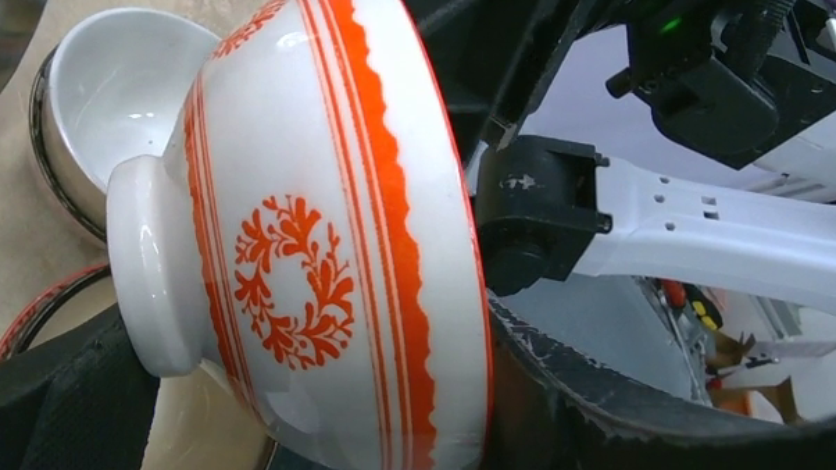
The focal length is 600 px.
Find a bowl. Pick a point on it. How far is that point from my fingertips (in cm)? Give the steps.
Where the fingertips would meet: at (316, 290), depth ~ 14.8 cm
Bowl: at (292, 242), depth ~ 9.2 cm
Ahead = object depth - fingertip depth = 9.2 - 14.8 = -5.6 cm
Right of the fingertips ~ -0.1 cm
Down from the fingertips ~ -1.7 cm
Total distance = sqrt(ahead**2 + right**2 + down**2) = sqrt((-5.6)**2 + (-0.1)**2 + (-1.7)**2) = 5.9 cm
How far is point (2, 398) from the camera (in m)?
0.077
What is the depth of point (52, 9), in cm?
31.9
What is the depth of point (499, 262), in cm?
35.4
